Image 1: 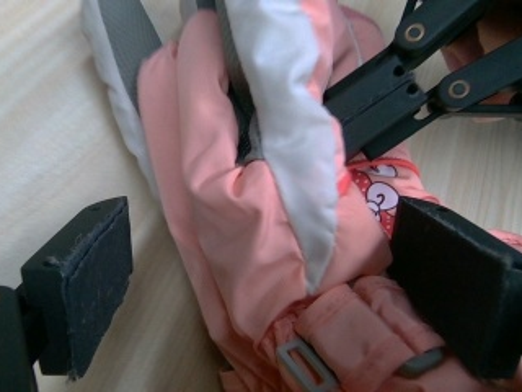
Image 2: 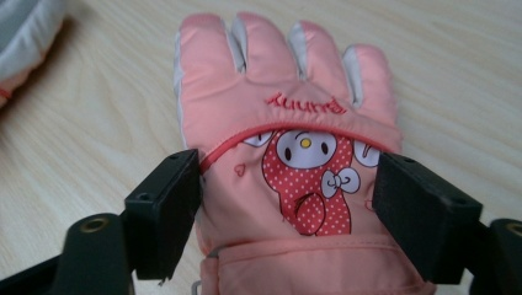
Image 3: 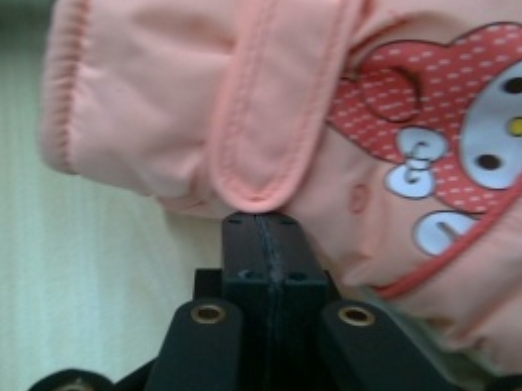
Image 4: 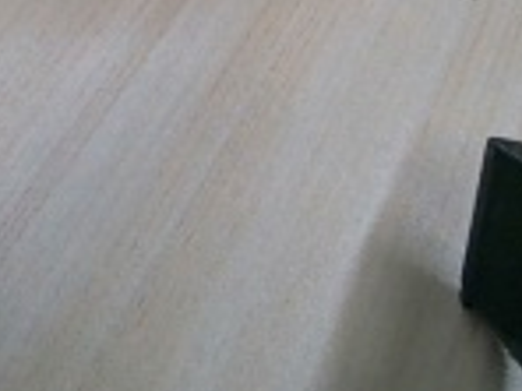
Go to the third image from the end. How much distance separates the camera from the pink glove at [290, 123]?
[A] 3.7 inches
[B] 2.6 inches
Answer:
A
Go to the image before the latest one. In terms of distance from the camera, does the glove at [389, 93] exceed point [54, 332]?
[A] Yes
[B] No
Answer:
B
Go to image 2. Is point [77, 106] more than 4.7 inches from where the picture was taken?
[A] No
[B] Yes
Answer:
B
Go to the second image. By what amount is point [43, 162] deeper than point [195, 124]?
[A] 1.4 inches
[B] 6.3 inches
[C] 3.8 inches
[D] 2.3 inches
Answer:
D
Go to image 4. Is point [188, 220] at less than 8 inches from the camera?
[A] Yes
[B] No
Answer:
A
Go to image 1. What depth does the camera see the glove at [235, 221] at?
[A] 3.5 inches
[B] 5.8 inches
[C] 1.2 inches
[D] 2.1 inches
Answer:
A
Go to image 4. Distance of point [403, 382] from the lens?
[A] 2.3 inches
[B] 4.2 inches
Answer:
B
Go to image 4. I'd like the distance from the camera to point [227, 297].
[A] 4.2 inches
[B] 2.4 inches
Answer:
A
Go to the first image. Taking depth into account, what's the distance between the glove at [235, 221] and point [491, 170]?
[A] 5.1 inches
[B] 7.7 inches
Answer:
B
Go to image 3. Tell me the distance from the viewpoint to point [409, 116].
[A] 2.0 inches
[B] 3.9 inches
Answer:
B
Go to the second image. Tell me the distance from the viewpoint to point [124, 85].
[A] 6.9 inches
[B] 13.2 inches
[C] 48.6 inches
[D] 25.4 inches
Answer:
A
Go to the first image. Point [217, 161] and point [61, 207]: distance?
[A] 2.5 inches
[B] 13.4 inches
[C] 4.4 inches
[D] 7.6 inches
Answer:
A
